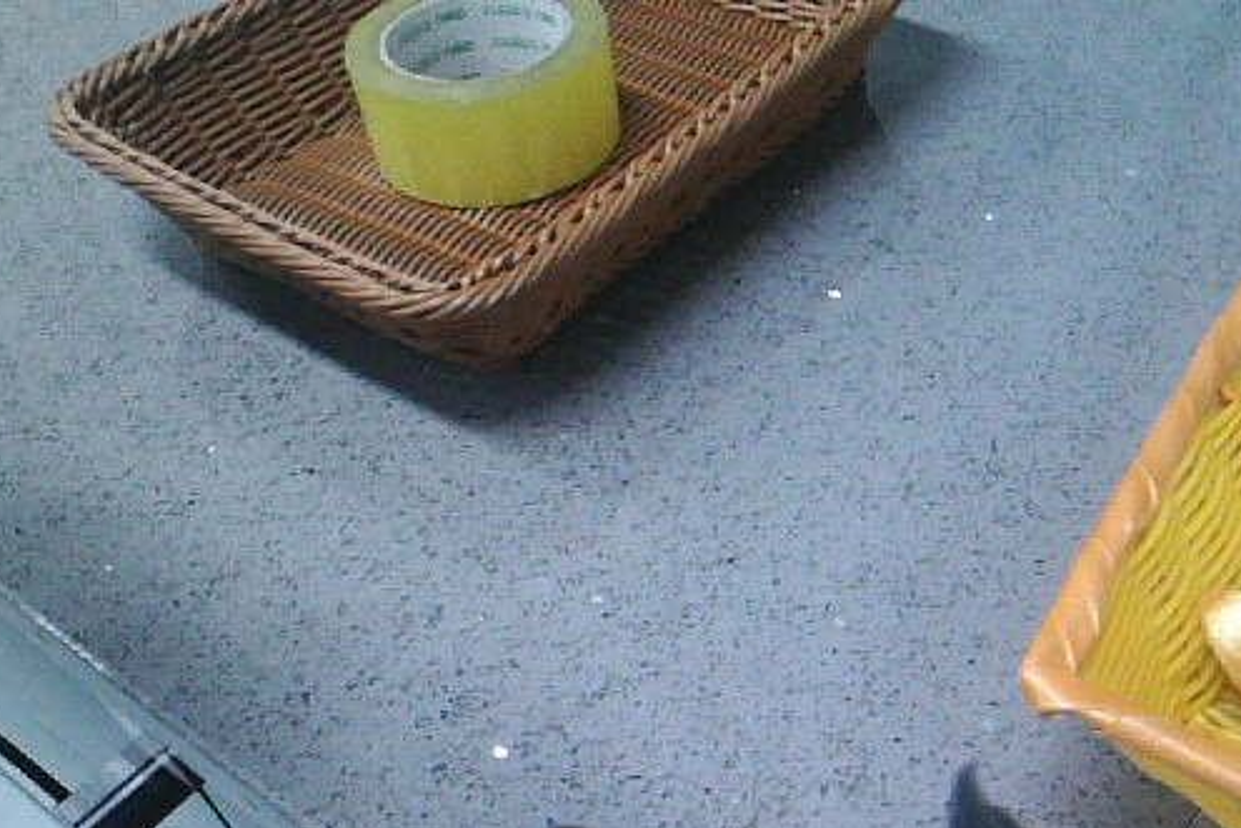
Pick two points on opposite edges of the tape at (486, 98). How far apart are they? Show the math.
Real span ~ 10.6 cm
Edges: (359, 103), (616, 103)
Span in the image = 616 - 359 = 257 px
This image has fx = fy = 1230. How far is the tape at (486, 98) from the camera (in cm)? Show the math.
Distance = focal length * real span / span in the image = 1230 * 10.6 / 257 = 50.7 cm
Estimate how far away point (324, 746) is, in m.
0.372
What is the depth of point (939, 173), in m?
0.557
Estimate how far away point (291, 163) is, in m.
0.560
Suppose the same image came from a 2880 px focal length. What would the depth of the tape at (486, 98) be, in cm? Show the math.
Distance = focal length * real span / span in the image = 2880 * 10.6 / 257 = 118.8 cm
